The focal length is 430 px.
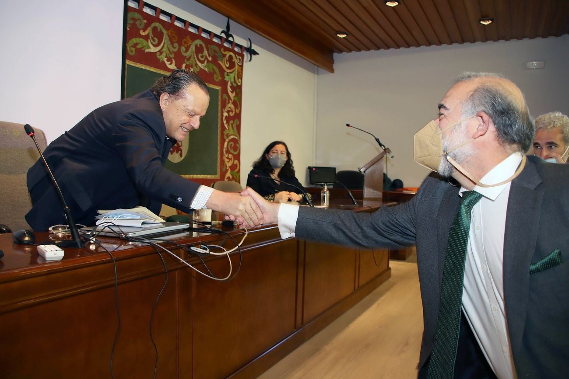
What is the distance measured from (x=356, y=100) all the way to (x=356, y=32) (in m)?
1.42

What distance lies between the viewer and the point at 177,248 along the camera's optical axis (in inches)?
64.5

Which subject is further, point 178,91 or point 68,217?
point 178,91

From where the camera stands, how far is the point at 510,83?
1354 mm

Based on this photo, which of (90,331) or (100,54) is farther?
(100,54)

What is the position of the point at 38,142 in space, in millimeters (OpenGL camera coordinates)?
(-1441, 277, -2523)

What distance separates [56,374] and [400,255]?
502 cm

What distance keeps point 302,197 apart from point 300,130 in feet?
12.5

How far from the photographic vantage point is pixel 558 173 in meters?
1.17

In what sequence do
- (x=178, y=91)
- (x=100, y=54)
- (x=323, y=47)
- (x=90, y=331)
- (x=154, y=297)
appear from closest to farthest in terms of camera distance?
(x=90, y=331) → (x=154, y=297) → (x=178, y=91) → (x=100, y=54) → (x=323, y=47)

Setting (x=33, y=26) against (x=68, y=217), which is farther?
(x=33, y=26)

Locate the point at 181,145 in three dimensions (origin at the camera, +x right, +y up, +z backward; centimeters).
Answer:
(-110, 47, -462)

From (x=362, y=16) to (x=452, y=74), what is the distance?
2.08m

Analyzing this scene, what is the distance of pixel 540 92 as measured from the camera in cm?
657

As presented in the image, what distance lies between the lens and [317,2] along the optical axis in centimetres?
535

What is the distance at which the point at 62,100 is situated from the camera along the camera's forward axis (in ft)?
11.7

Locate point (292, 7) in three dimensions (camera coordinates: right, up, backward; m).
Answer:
(0.10, 2.32, -5.48)

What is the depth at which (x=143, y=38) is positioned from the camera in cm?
411

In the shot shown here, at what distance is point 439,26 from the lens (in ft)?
20.0

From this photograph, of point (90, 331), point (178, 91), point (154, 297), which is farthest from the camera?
point (178, 91)

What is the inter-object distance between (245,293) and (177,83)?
105cm

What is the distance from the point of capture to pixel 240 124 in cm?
564

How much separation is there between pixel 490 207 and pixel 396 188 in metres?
5.79
